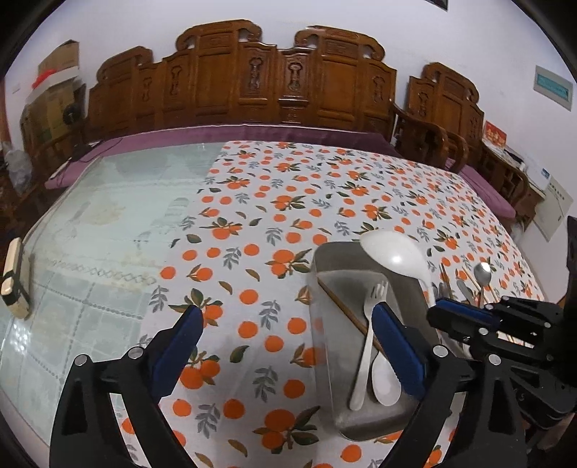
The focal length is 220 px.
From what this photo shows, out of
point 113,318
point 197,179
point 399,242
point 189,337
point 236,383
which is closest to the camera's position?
point 189,337

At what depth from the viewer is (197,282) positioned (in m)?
0.262

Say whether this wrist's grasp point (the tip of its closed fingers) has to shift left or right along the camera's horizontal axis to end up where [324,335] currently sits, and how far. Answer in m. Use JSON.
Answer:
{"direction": "right", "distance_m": 0.032}

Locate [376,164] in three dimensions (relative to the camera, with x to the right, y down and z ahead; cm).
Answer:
(24.6, -22.3, 55.4)

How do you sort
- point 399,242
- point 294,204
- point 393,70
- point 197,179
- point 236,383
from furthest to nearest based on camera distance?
1. point 393,70
2. point 197,179
3. point 294,204
4. point 236,383
5. point 399,242

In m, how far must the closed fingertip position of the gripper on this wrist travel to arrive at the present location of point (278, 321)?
0.118

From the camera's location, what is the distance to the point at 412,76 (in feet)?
2.953

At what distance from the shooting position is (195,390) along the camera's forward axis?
0.566 feet

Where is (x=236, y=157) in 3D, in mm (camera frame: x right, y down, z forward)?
(-127, -217, 509)

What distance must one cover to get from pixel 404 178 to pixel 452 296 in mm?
366

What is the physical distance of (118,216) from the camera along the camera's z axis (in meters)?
0.346

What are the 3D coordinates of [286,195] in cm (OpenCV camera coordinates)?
(-0.3, -9.2, 40.6)

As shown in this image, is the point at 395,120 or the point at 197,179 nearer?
the point at 197,179

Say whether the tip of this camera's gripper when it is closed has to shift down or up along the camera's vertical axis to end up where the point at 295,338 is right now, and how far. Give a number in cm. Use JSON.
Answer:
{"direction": "down", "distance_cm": 6.7}

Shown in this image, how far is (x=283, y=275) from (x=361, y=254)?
0.337 feet

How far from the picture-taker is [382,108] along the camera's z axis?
3.392ft

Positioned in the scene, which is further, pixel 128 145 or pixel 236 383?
pixel 128 145

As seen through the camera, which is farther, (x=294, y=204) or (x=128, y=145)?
(x=128, y=145)

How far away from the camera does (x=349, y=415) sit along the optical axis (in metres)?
0.164

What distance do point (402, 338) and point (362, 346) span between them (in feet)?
0.524

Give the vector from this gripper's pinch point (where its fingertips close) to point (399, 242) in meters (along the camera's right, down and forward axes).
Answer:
(0.087, -0.037, 0.027)

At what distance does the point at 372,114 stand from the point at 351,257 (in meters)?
1.178

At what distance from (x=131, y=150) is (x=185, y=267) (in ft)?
3.340

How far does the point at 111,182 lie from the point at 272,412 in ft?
2.026

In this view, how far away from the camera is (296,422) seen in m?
0.161

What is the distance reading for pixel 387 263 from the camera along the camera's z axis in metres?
0.149

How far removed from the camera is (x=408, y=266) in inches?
5.68
